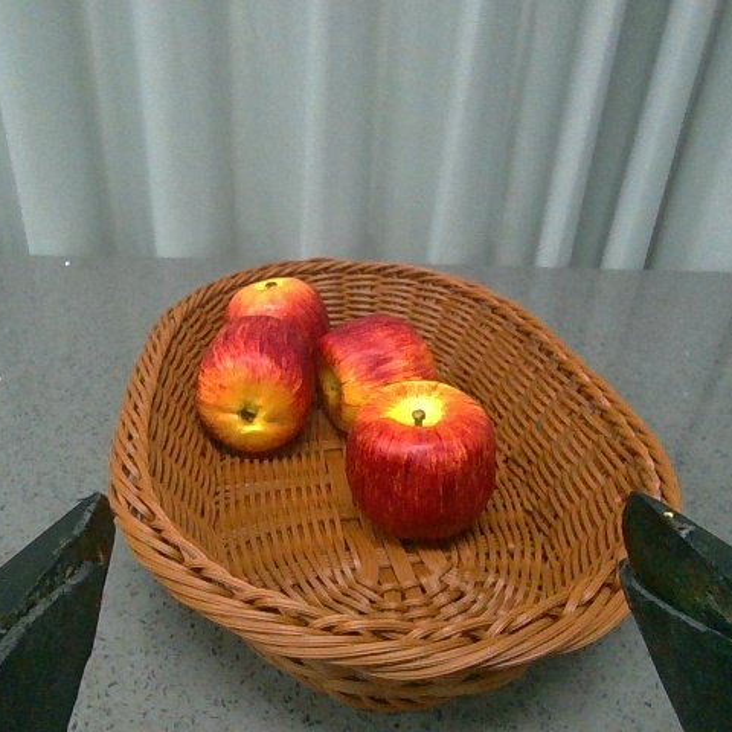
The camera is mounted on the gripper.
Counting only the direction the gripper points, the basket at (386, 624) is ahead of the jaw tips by 4.2 centimeters.
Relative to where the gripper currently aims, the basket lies 1.6 centimeters right and 8.5 centimeters down.
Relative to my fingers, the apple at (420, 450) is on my right.
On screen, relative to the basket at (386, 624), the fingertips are higher.
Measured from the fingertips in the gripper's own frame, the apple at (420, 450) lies 3.9 centimeters right, 8.0 centimeters down and 12.1 centimeters forward.
